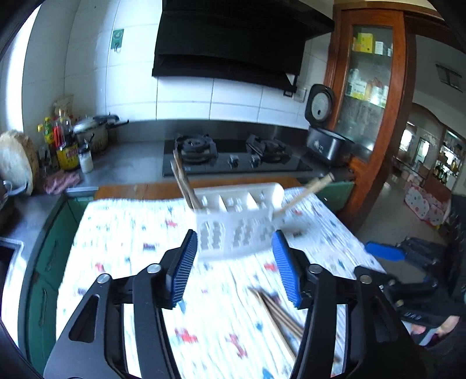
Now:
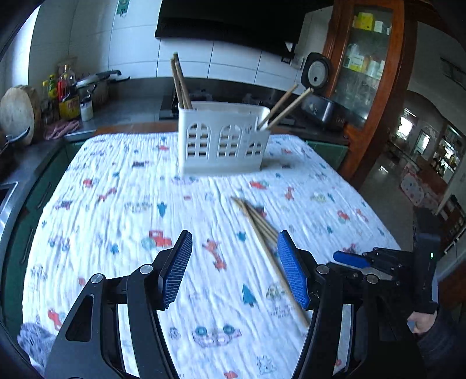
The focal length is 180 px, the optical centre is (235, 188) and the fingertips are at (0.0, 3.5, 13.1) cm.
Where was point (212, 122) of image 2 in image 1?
[224, 220]
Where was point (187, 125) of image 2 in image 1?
[199, 223]
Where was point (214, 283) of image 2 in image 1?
[238, 369]
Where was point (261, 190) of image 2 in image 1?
[276, 272]
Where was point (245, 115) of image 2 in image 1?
[258, 208]
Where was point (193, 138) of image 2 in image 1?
[206, 234]
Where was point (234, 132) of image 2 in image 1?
[247, 225]
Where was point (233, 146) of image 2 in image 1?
[247, 238]
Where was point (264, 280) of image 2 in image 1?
[279, 361]
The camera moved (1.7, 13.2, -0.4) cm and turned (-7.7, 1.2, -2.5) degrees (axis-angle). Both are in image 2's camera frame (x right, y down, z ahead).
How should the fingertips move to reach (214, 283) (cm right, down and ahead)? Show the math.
In image 1: (238, 369)
Lens distortion: too large to triangulate
Depth by eye ≈ 21.1 cm
Right of the camera ≈ -2.7 cm
Down from the camera ≈ 12.4 cm
From the fingertips = (right, down, depth) - fingertips = (-2.7, 12.4, 21.1) - (0.0, 3.5, 13.1) = (-2.7, 8.9, 8.0) cm
Between the fingers? no
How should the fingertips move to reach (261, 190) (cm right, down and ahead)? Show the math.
In image 1: (276, 272)
Lens distortion: too large to triangulate
Depth by eye ≈ 37.4 cm
Right of the camera ≈ 5.6 cm
Down from the camera ≈ 0.4 cm
From the fingertips = (right, down, depth) - fingertips = (5.6, 0.4, 37.4) - (0.0, 3.5, 13.1) = (5.6, -3.1, 24.3) cm
Between the fingers? no
